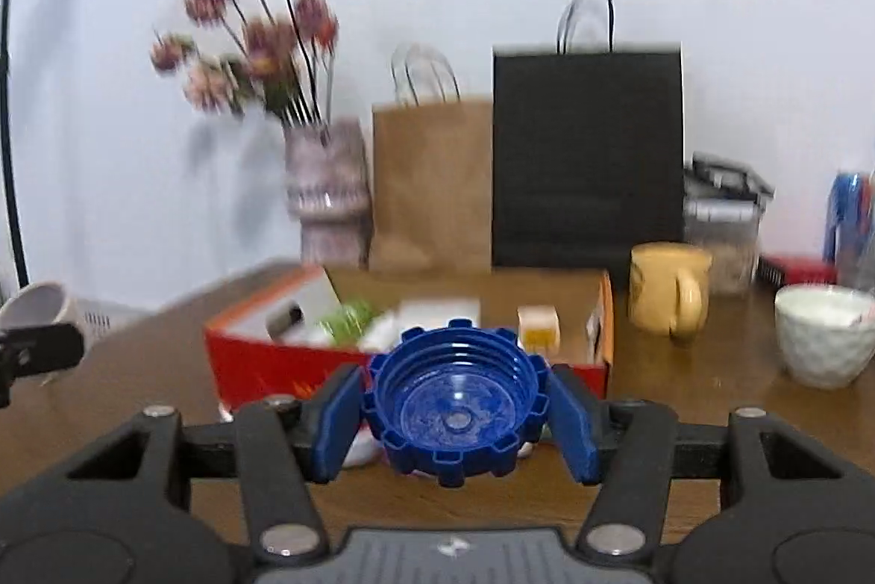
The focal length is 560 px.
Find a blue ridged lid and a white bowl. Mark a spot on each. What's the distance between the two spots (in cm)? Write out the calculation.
Blue ridged lid: at (452, 405), depth: about 13.8 cm
White bowl: at (825, 352), depth: about 40.3 cm
Offset in the image plane: about 32.8 cm
Depth offset = 40.3 - 13.8 = 26.5 cm
Straight-line distance = sqrt(offset in the image plane^2 + depth offset^2) = sqrt(32.8^2 + 26.5^2) = 42.2 cm
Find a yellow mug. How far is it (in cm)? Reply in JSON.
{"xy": [667, 284], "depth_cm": 57.0}
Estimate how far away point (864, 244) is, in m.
0.617
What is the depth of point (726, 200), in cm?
66.0
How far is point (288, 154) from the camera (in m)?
0.837
